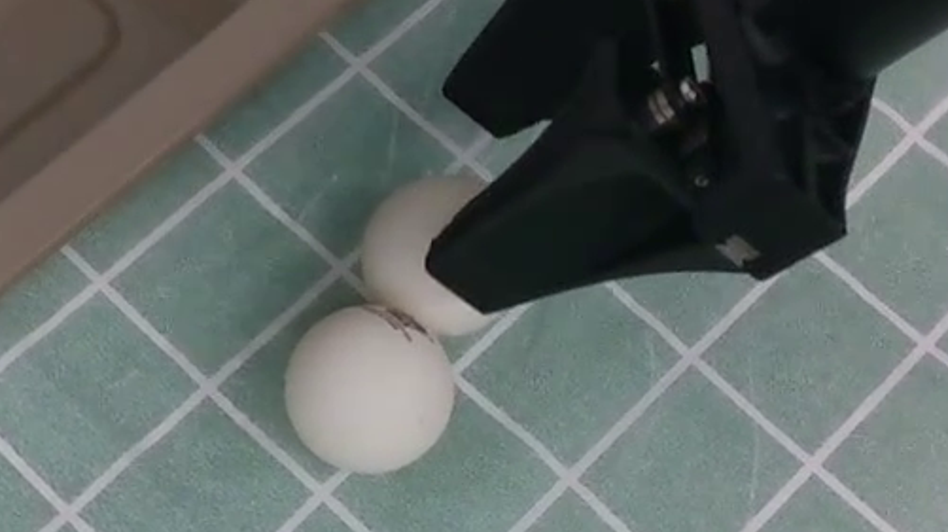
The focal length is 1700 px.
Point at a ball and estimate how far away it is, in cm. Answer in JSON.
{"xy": [366, 364], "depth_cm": 38.3}
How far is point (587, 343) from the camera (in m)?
0.431
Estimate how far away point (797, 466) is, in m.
0.422
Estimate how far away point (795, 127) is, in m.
0.316
